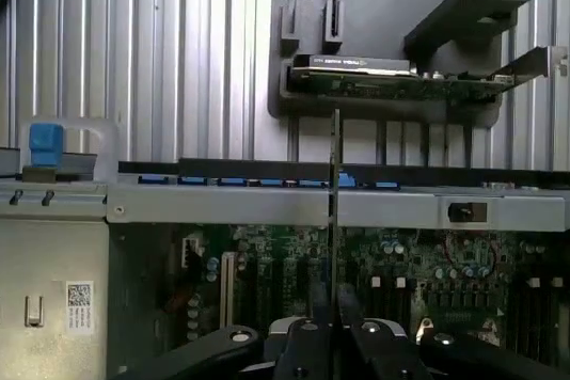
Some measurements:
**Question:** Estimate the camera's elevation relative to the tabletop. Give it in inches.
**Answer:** about 14.5 in

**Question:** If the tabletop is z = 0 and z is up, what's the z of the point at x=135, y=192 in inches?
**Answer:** about 6.6 in

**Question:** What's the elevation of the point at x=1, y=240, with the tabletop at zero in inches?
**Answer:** about 6.4 in

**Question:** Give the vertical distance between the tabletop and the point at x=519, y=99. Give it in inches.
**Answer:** about 0.0 in

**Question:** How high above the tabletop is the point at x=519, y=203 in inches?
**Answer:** about 6.6 in

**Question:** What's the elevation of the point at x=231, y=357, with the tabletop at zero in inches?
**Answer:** about 10.7 in

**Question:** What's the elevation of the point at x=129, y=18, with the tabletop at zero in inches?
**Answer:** about 0.0 in

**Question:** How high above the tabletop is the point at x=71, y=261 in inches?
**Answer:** about 6.3 in

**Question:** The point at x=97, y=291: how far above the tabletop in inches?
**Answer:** about 6.3 in

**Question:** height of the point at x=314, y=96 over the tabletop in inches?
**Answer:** about 1.3 in

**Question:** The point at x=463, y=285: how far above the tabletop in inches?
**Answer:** about 0.6 in

